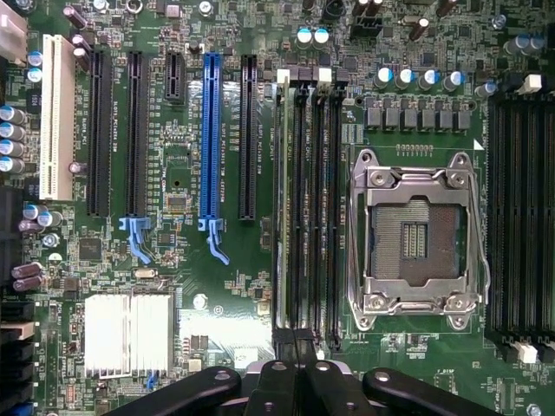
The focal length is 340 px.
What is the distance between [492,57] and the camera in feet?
0.65

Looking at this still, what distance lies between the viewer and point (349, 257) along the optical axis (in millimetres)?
193

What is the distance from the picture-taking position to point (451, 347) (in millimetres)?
197

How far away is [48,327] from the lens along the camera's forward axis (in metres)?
0.19

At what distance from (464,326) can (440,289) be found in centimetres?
2.8

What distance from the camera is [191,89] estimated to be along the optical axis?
19.2 centimetres

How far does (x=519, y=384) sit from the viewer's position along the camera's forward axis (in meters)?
0.20

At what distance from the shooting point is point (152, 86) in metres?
0.19

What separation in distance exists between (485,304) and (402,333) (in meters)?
0.05

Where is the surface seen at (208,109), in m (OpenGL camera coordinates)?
(-0.037, 0.056, -0.185)

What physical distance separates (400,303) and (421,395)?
0.11 meters

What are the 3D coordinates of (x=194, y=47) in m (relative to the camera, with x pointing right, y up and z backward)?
(-0.046, 0.092, -0.189)

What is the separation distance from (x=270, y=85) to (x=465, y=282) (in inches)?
6.22

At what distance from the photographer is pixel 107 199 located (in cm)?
18.8

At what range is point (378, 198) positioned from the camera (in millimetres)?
189

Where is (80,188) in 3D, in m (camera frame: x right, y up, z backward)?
(-0.110, 0.013, -0.189)

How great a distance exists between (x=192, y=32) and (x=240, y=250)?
127 mm

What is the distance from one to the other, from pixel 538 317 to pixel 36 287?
0.939 feet
